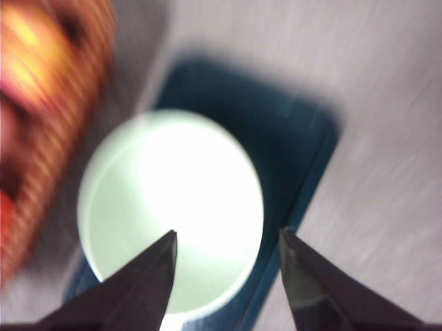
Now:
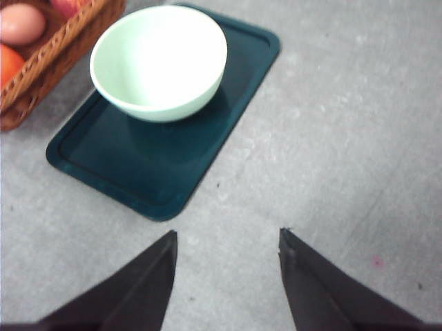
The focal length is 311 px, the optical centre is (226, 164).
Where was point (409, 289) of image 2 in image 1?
out of view
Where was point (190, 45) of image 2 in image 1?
[205, 159]
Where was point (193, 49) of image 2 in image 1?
[210, 164]
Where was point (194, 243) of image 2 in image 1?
out of view
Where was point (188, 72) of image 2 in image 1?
[208, 187]
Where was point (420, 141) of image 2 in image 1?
out of view
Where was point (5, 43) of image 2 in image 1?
out of view
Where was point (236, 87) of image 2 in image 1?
[279, 202]
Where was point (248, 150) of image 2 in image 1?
hidden
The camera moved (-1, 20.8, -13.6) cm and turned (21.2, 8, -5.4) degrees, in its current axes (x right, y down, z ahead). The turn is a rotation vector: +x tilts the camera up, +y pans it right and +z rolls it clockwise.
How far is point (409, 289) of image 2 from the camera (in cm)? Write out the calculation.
Same point in image 1: out of view, so can't triangulate
Estimated depth ~ 26.3 cm
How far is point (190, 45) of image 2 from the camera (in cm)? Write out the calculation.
Same point in image 1: (205, 159)
Lens distortion: small
With the camera's turn undone = (205, 159) rotated by (-21.2, -8, 5.4) degrees = (152, 276)
Disparity in y = 276 - 45 = 231 px
Pixels from centre = 276 - 164 = 112 px
Depth = (focal length * move down - pixels from centre * move ahead) / disparity = (311 * 20.8 - 112 * (-13.6)) / 231 = (6468.8 - (-1523.2)) / 231 = 7992 / 231 = 34.6 cm
